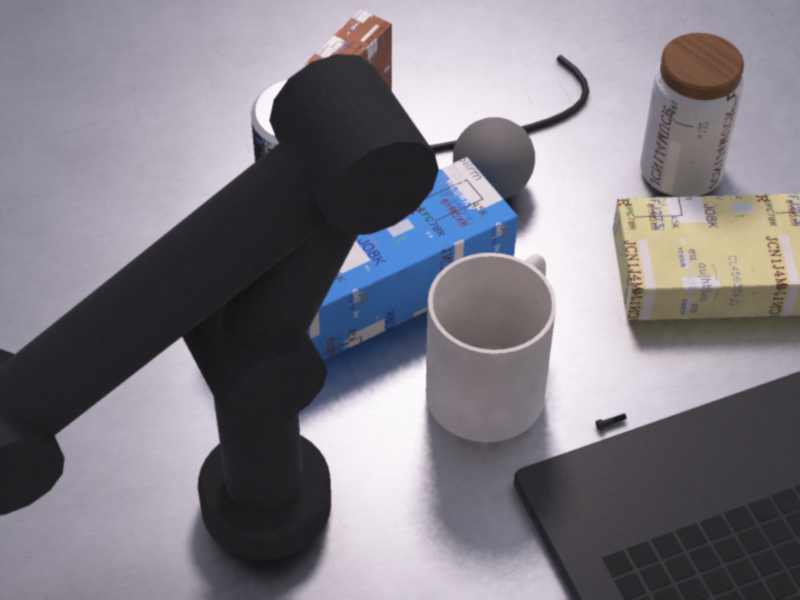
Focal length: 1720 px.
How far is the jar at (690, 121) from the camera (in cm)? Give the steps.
Real size ~ 13.4 cm
Opposite edges: (676, 195), (708, 34)
Size in the image = sqrt((708 - 676)**2 + (195 - 34)**2) = 164 px
Depth = focal length * real size / size in the image = 1720 * 13.4 / 164 = 140.5 cm
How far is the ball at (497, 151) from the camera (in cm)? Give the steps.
Real size ~ 6.3 cm
Opposite edges: (465, 129), (530, 175)
Size in the image = sqrt((530 - 465)**2 + (175 - 129)**2) = 80 px
Depth = focal length * real size / size in the image = 1720 * 6.3 / 80 = 135.4 cm
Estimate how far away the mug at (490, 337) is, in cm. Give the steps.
Real size ~ 13.7 cm
Opposite edges: (487, 441), (493, 253)
Size in the image = sqrt((493 - 487)**2 + (441 - 253)**2) = 188 px
Depth = focal length * real size / size in the image = 1720 * 13.7 / 188 = 125.3 cm
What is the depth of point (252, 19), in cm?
152.6
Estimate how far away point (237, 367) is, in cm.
102.1
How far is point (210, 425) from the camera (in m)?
1.255
